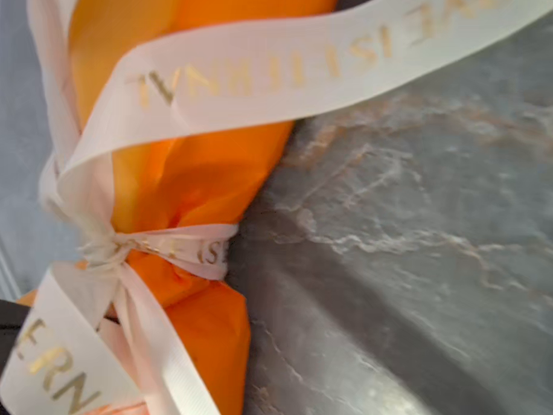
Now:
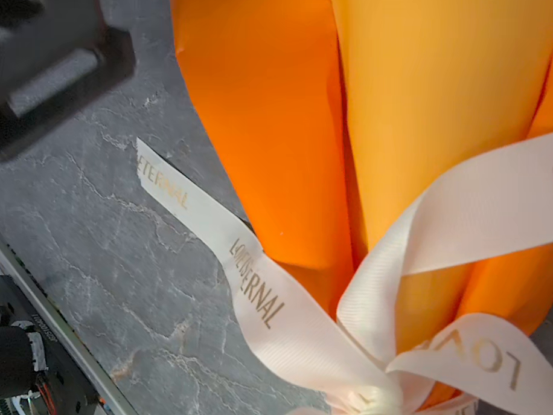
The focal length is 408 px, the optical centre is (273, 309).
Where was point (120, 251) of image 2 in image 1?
hidden
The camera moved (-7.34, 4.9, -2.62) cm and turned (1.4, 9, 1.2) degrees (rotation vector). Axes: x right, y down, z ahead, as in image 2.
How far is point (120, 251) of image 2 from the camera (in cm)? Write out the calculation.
Match in image 1: hidden, so can't triangulate
Depth by eye ≈ 31.3 cm
